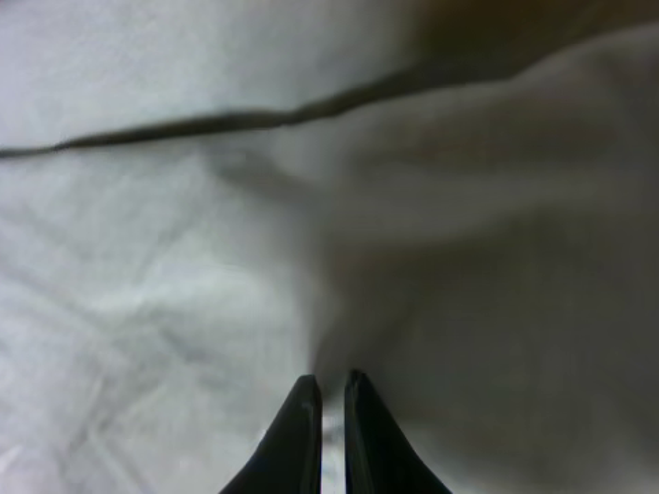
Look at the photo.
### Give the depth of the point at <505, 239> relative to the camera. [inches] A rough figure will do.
4

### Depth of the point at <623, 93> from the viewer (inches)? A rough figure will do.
4

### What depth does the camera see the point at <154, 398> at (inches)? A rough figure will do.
5

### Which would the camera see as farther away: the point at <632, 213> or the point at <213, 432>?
point at <213, 432>

